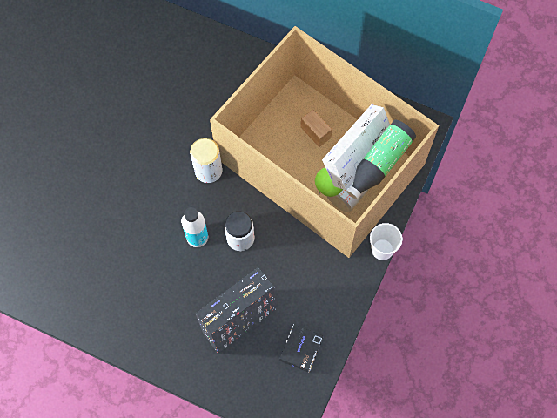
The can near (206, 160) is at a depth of 2.10 m.
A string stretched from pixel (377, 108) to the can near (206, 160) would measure 0.40 m.
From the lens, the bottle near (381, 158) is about 2.01 m away.
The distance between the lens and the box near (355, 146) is 2.02 m.
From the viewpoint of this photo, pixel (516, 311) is 2.85 m away.
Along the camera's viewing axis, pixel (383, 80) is 2.45 m out.
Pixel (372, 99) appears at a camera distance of 2.12 m.
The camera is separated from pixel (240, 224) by 2.06 m.
